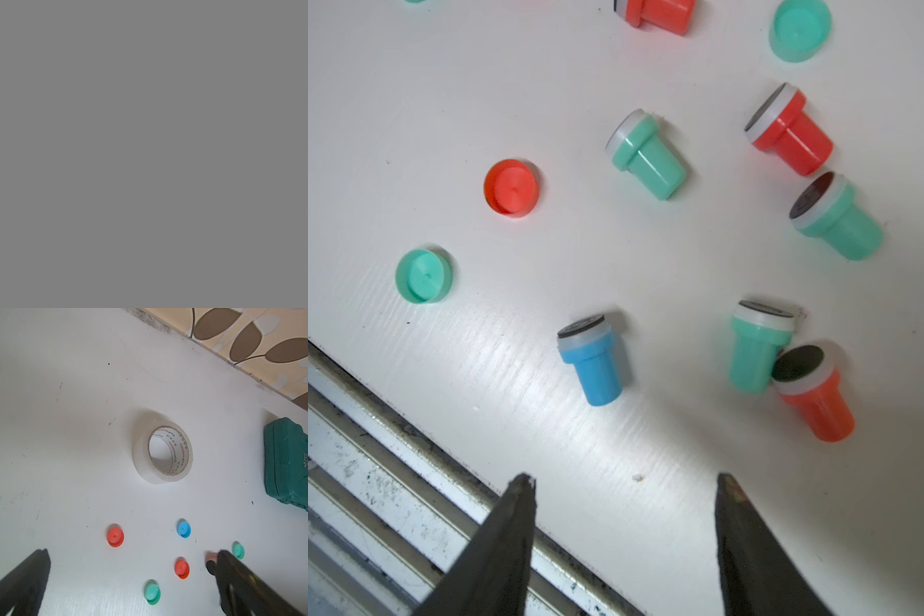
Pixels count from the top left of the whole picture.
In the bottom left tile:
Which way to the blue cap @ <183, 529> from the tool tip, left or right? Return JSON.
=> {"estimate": "right"}
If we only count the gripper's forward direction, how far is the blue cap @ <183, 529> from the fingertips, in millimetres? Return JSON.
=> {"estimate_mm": 166}
